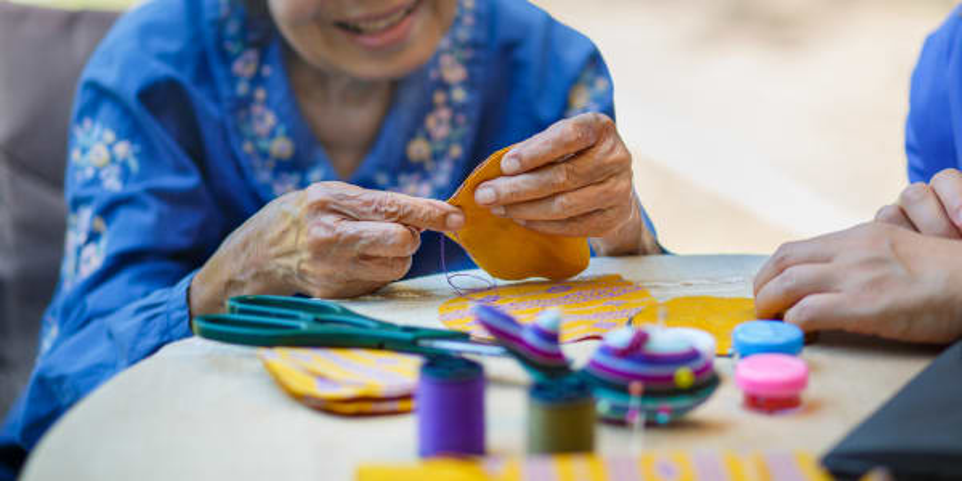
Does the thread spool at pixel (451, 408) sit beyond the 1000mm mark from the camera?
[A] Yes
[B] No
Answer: B
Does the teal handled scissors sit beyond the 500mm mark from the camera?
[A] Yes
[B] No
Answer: A
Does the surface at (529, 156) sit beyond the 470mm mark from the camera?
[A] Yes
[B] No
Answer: A
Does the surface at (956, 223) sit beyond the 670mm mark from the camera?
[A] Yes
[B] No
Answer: A
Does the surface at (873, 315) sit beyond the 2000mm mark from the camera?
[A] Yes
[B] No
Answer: B
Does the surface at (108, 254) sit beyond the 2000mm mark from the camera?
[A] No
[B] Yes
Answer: A
